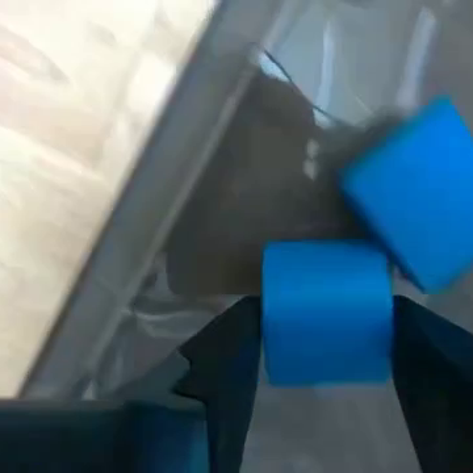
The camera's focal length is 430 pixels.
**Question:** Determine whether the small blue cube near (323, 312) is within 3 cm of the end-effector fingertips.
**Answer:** Yes

